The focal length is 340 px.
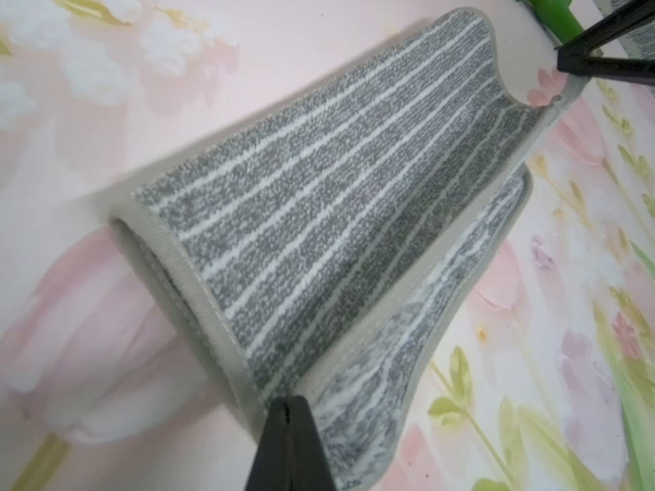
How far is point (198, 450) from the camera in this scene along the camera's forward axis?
0.383 ft

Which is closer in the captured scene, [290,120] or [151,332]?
[151,332]

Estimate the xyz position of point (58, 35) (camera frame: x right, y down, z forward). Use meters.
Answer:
(-0.109, -0.080, 0.124)

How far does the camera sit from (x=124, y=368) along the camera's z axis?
11.1 cm

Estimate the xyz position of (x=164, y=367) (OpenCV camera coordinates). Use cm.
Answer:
(-5.7, 3.9, 11.7)

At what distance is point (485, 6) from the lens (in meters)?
0.318

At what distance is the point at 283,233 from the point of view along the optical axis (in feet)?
0.483

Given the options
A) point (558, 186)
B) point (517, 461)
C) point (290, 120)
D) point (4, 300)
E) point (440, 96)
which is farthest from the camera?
point (558, 186)

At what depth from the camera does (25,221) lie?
105 mm

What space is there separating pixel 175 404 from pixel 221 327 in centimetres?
2.8

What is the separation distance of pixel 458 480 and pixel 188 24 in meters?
0.234

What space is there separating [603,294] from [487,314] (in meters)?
0.130

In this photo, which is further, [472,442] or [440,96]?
[440,96]

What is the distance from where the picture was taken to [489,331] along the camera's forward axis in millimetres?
204

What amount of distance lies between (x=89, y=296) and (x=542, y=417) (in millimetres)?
229

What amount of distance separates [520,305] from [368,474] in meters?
0.138

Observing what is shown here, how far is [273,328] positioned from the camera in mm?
137

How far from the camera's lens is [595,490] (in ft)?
0.698

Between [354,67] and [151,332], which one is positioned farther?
[354,67]

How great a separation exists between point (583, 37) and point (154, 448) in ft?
1.004

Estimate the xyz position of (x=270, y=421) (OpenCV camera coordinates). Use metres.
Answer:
(-0.014, 0.039, 0.085)

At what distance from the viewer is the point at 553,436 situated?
208 mm

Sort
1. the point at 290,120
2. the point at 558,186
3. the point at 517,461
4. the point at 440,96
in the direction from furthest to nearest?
the point at 558,186 → the point at 440,96 → the point at 517,461 → the point at 290,120
